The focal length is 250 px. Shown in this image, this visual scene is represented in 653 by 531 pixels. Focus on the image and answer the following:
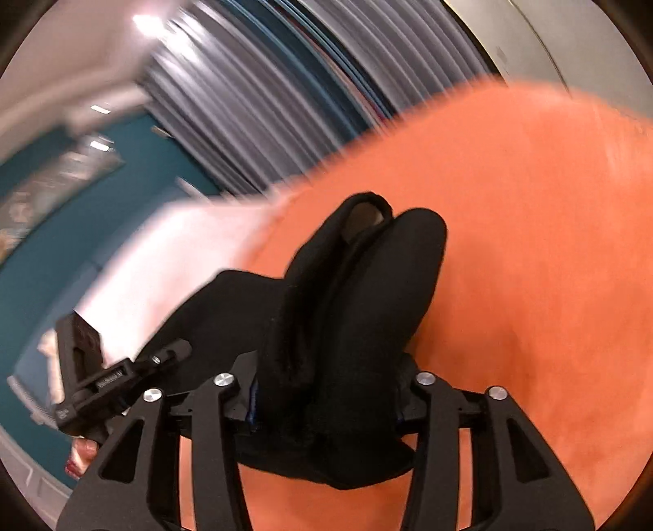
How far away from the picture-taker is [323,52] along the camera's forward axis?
1.27 meters

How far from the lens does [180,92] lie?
5.573 feet

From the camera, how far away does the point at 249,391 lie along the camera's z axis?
0.248 feet

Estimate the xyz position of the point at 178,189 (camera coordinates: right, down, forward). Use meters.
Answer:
(-1.304, -0.690, 1.888)

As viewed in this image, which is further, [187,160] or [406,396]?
[187,160]

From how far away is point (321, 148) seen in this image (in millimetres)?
1773

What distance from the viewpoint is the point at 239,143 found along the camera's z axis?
77.25 inches

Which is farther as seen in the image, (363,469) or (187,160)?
(187,160)

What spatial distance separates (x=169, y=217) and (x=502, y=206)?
1.11 m

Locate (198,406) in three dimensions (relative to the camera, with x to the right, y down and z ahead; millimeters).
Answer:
(-39, 42, 61)

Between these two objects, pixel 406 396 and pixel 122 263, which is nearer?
pixel 406 396

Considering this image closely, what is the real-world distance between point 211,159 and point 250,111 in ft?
2.44

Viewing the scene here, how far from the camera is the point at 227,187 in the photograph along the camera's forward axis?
233.1 cm

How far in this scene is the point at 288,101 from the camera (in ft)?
5.30

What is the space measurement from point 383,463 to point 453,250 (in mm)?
243

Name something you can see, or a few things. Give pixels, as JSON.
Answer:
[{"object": "orange bedspread", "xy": [551, 253]}, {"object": "teal wall", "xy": [48, 228]}]

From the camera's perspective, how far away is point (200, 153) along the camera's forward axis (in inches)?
84.62

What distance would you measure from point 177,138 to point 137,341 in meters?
2.33
